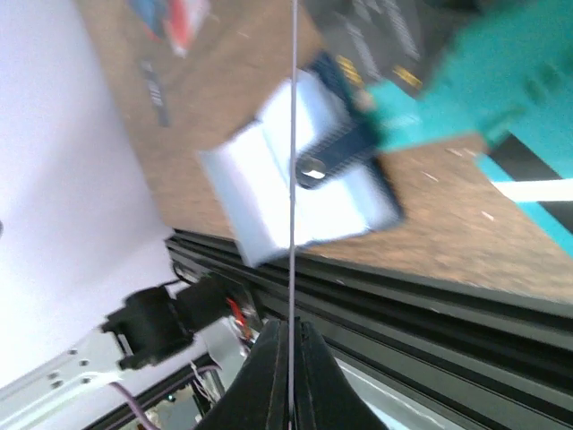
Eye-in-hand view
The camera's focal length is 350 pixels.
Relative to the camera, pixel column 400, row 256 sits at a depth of 204 millimeters.
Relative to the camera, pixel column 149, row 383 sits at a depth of 758 millimeters.
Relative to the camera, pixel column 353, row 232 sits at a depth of 209 millimeters.
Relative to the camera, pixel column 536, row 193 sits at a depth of 131 millimeters.
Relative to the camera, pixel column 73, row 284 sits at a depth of 661 millimeters.
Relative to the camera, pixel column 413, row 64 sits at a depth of 150 millimeters.
